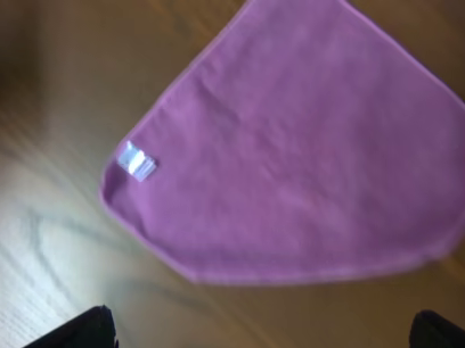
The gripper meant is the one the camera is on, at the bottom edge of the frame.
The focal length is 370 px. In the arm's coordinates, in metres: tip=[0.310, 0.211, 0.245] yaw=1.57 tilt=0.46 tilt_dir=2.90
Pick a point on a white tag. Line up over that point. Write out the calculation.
White tag: pixel (137, 163)
Where the gripper would land: (229, 244)
Error right in the picture ≈ -0.084 m
Error up in the picture ≈ 0.075 m
Picture right, in the arm's axes = (cos(yaw), sin(yaw)) = (cos(1.57), sin(1.57)) = (0.001, 1.000)
Picture up, in the arm's axes = (-sin(yaw), cos(yaw)) = (-1.000, 0.001)
Move = error right * picture right + error up * picture up = -0.084 * (0.001, 1.000) + 0.075 * (-1.000, 0.001) = (-0.075, -0.084) m
New position = tip + move = (0.310, 0.211) + (-0.075, -0.084) = (0.235, 0.127) m
Distance to move = sqrt((-0.075)^2 + (-0.084)^2) = 0.113 m
Lined up to begin with (within 0.02 m)? 0.113 >= 0.02, so no
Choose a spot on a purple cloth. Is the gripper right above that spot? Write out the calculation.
Purple cloth: pixel (324, 180)
Where the gripper would land: (229, 244)
Error right in the picture ≈ 0.090 m
Error up in the picture ≈ 0.061 m
Picture right, in the arm's axes = (cos(yaw), sin(yaw)) = (cos(1.57), sin(1.57)) = (0.001, 1.000)
Picture up, in the arm's axes = (-sin(yaw), cos(yaw)) = (-1.000, 0.001)
Move = error right * picture right + error up * picture up = 0.090 * (0.001, 1.000) + 0.061 * (-1.000, 0.001) = (-0.061, 0.090) m
New position = tip + move = (0.310, 0.211) + (-0.061, 0.090) = (0.249, 0.301) m
Distance to move = sqrt((-0.061)^2 + 0.090^2) = 0.109 m
Lined up (within 0.02 m)? 0.109 >= 0.02, so no
